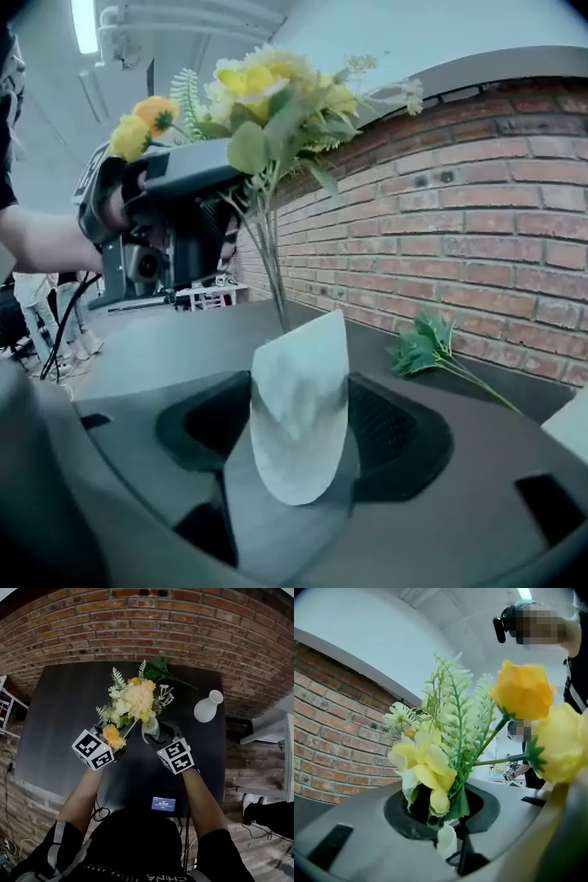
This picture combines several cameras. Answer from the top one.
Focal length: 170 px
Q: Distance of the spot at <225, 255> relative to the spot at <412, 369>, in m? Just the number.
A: 0.377
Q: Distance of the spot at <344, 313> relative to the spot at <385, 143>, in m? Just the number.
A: 0.609
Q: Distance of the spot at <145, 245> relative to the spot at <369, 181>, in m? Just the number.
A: 0.610
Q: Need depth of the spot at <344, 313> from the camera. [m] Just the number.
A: 0.650
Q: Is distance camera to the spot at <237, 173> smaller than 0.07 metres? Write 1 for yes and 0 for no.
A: 0
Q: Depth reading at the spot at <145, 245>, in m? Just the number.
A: 0.116
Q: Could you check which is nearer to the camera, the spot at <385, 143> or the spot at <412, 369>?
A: spot at <412, 369>
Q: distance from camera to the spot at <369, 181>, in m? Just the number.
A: 0.476
